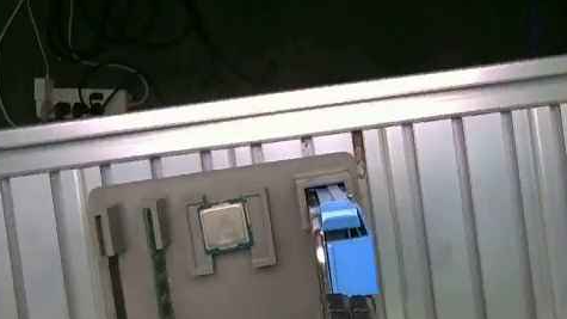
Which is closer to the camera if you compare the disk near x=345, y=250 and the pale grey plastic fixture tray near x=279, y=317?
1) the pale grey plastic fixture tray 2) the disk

2

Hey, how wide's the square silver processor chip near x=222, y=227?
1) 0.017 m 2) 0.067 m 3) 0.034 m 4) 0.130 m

3

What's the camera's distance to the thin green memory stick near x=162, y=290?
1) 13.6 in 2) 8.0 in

1

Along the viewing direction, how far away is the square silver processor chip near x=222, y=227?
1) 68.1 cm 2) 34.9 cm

2

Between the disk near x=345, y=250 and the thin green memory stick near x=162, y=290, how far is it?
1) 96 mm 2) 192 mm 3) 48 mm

2

